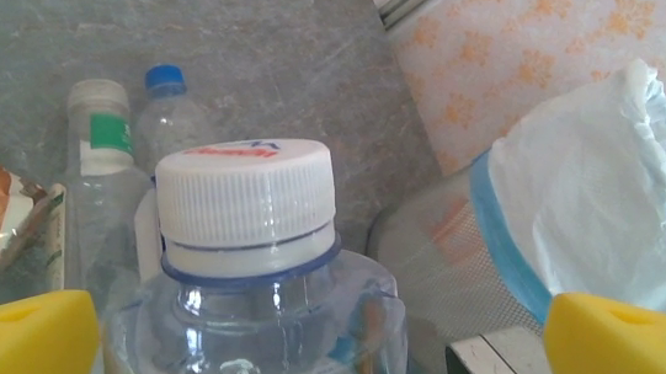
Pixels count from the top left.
### How far off is the blue-capped bottle at (174,124) from the hand's fingertips in m? Return JSON.
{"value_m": 0.287}

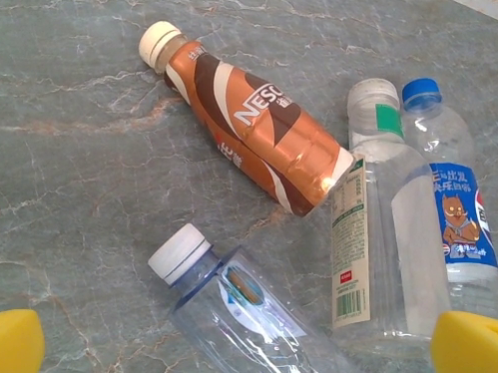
### How far off is the blue label at (459,202) from the hand's fingertips in m? Return JSON.
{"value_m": 0.247}

